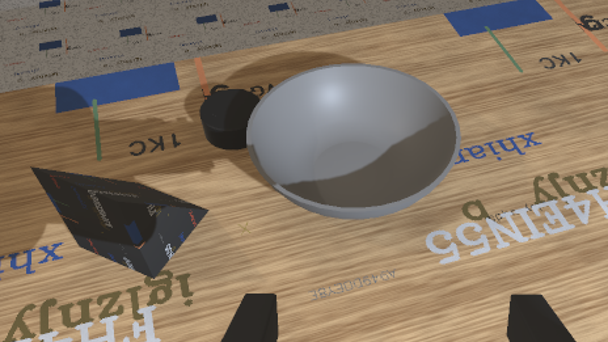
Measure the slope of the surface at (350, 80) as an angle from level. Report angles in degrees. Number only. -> 64
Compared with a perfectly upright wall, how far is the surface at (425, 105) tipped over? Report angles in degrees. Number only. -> 27
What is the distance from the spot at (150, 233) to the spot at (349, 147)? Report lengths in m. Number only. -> 0.16
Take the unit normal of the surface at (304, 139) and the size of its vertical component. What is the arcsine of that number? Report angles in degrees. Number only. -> 53
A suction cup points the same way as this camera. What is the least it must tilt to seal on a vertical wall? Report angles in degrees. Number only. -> 46
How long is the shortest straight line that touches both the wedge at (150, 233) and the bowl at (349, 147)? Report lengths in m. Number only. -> 0.05
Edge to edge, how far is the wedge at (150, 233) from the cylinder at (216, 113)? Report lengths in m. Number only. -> 0.05
